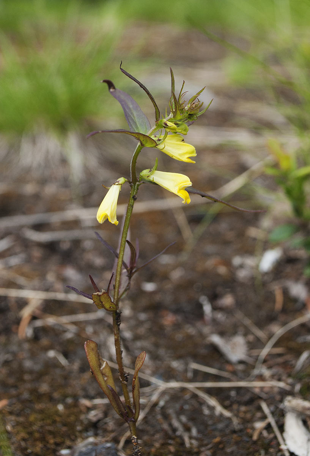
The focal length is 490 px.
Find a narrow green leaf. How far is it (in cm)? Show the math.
Position in the image: (98, 373)
Opposite edges: (86, 341), (122, 417)
Size in the image = √((122 − 86)² + (417 − 341)²) = 84 px
Real size ≈ 2.1 cm
Distance = focal length × real size / size in the image = 490 × 2.1 / 84 = 12.2 cm
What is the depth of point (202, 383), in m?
0.17
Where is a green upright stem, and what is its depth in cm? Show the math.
Position in the image: (117, 284)
Opposite edges: (131, 433), (138, 145)
Size in the image = √((138 − 131)² + (433 − 145)²) = 288 px
Real size ≈ 7.2 cm
Distance = focal length × real size / size in the image = 490 × 7.2 / 288 = 12.2 cm
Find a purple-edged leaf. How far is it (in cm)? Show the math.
Position in the image: (221, 201)
Opposite edges: (184, 189), (266, 211)
Size in the image = √((266 − 184)² + (211 − 189)²) = 85 px
Real size ≈ 2.1 cm
Distance = focal length × real size / size in the image = 490 × 2.1 / 85 = 12.1 cm
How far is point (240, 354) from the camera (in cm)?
18.5
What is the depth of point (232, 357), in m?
0.18
